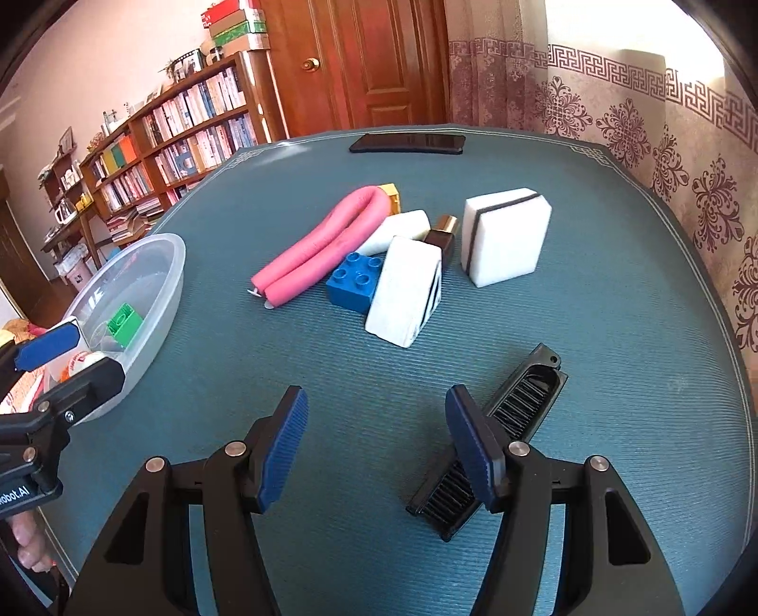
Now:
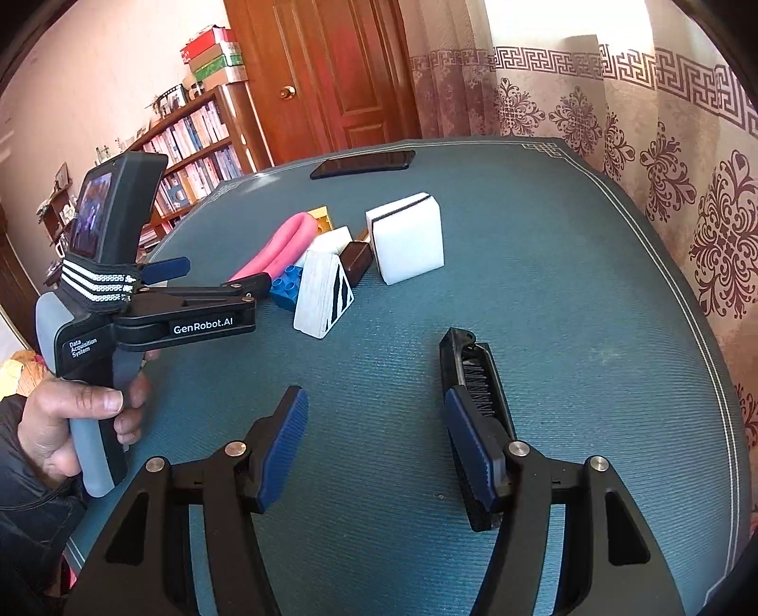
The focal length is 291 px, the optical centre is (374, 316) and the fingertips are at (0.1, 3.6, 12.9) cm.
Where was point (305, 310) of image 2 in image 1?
[386, 310]
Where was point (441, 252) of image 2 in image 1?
[537, 257]
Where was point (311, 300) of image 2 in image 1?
[395, 298]
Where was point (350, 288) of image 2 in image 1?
[439, 288]
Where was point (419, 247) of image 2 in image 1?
[517, 248]
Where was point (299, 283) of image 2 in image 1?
[377, 276]
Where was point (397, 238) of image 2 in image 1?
[501, 235]
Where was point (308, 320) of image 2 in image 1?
[389, 323]
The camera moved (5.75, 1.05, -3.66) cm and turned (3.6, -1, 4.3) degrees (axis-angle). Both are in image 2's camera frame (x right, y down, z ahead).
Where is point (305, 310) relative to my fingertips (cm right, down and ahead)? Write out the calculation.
Same point in image 1: (386, 310)
Lens distortion: small
With the camera's turn undone = (386, 310) rotated by (-3.6, 1, -4.3) degrees = (391, 327)
Parallax in x = 391 - 305 = 86 px
Pixels from centre = 391 - 374 = 17 px
Depth = (focal length × move right - pixels from centre × move ahead) / parallax = (291 × 5.75 - 17 × (-3.66)) / 86 = (1673.25 - (-62.22)) / 86 = 1735.47 / 86 = 20.2 cm
Right of the camera = (x - centre x) × depth / focal length = (305 - 374) × 20.2 / 291 = -4.8 cm
Down from the camera = (y - centre y) × depth / focal length = (310 - 316) × 20.2 / 291 = -0.4 cm
Offset = (right, down, depth) - fingertips = (-4.8, -0.4, 20.2) - (0.1, 3.6, 12.9) = (-4.9, -4.0, 7.3) cm
Between the fingers? no
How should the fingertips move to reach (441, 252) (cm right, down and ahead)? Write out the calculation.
Same point in image 1: (537, 257)
Lens distortion: too large to triangulate
Estimated depth ≈ 20.7 cm
Right of the camera ≈ 5.0 cm
Down from the camera ≈ -4.7 cm
Offset = (right, down, depth) - fingertips = (5.0, -4.7, 20.7) - (0.1, 3.6, 12.9) = (4.9, -8.3, 7.8) cm
Between the fingers? no
